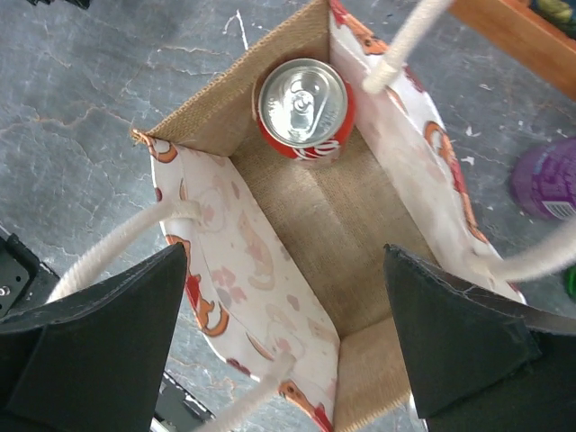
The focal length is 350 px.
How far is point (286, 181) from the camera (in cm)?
33.1
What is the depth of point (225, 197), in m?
0.267
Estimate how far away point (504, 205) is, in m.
0.304
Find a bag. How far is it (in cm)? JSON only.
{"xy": [283, 238], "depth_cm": 33.4}
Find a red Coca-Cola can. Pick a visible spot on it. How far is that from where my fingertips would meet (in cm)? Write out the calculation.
Where the fingertips would meet: at (283, 256), depth ≈ 14.9 cm
Red Coca-Cola can: at (307, 108), depth ≈ 21.1 cm
Forward = object depth - fingertip depth = 21.1 - 14.9 = 6.2 cm
Right of the fingertips ≈ 1.3 cm
Down from the fingertips ≈ -8.2 cm
Total distance = √(forward² + right² + down²) = √(6.2² + 1.3² + (-8.2)²) = 10.4 cm
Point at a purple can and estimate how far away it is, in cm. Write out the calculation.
Location: (543, 180)
Edges: (543, 146), (543, 217)
Apparent size = 217 - 146 = 71 px
Physical size ≈ 5.5 cm
Distance from the camera = focal length × physical size / apparent size = 350 × 5.5 / 71 = 27.1 cm
